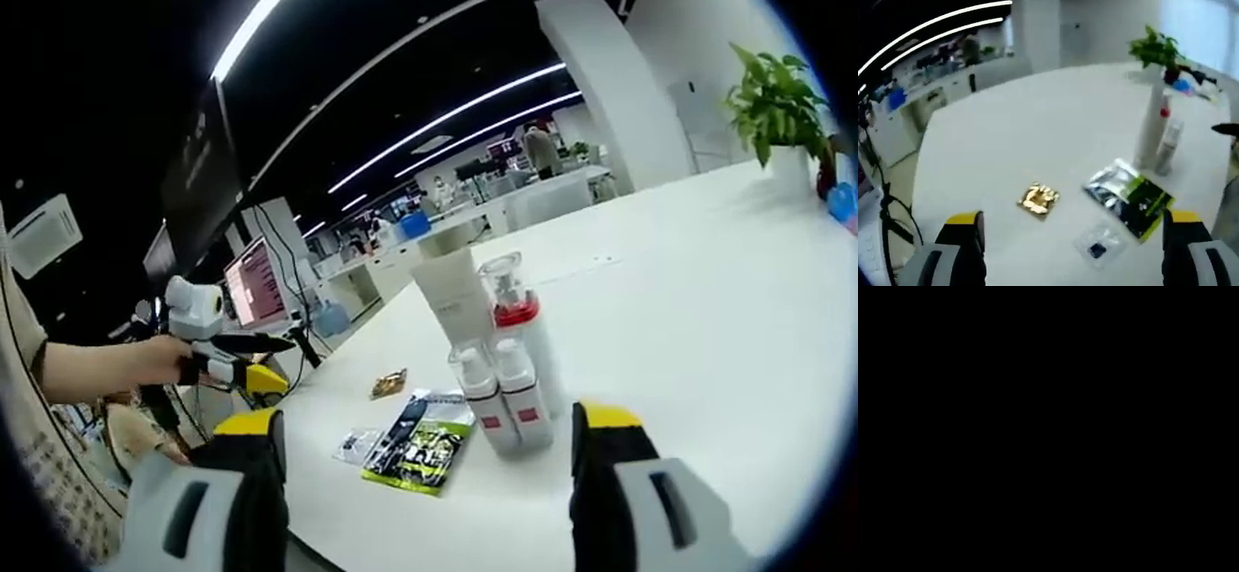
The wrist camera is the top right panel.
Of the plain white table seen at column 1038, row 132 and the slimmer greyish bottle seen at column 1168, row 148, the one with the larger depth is the plain white table.
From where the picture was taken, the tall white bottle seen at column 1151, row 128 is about 24 centimetres away.
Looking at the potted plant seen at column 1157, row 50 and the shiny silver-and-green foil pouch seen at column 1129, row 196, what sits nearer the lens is the shiny silver-and-green foil pouch.
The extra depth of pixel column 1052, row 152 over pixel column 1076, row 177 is 7 centimetres.
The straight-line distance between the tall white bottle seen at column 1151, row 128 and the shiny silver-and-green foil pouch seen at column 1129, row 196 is 13 centimetres.
